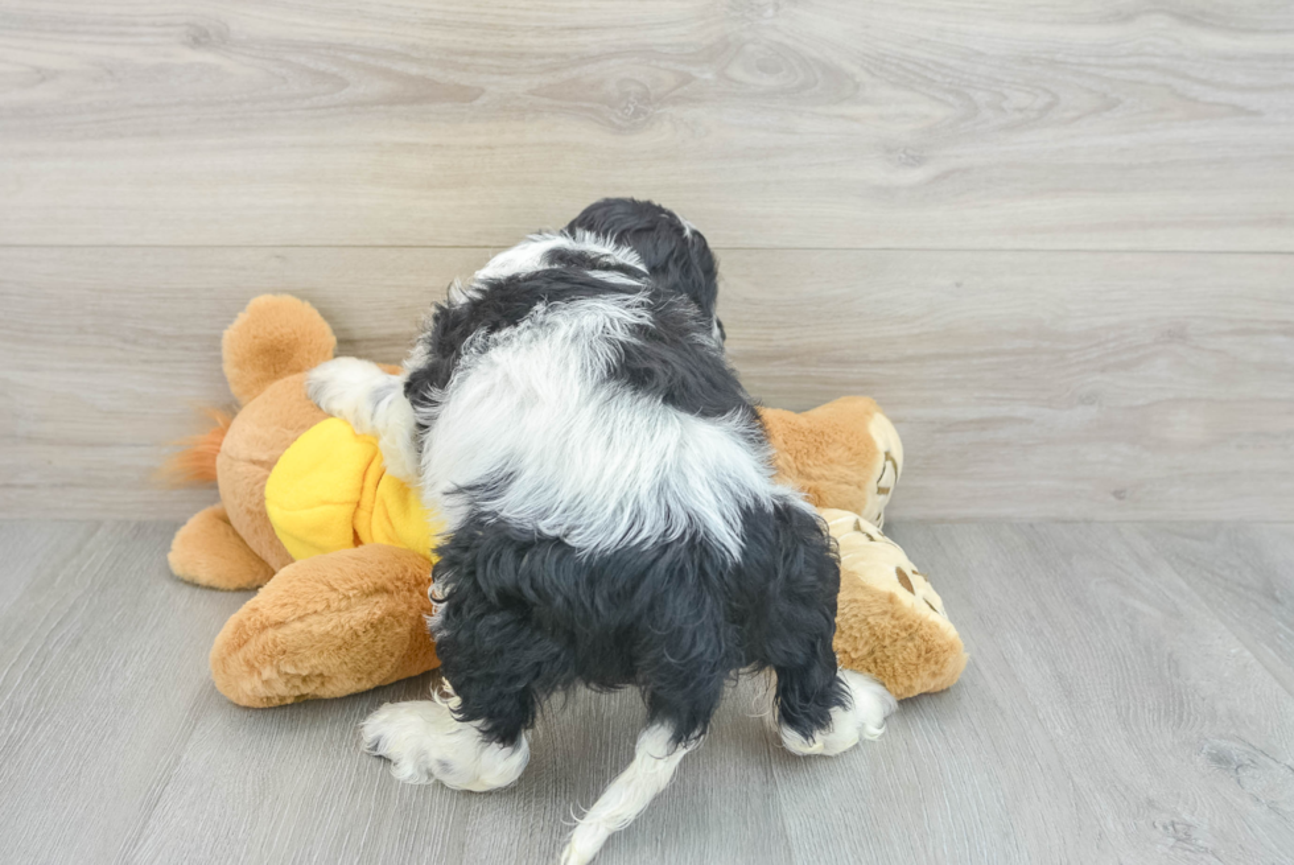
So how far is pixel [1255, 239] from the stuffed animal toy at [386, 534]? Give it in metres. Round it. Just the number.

0.49

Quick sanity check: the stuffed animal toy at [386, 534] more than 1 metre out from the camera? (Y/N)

N

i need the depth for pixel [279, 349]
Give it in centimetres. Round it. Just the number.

69

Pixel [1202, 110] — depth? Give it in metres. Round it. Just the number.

0.68

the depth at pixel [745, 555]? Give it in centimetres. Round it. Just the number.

50

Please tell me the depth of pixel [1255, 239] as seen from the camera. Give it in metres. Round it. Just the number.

0.71

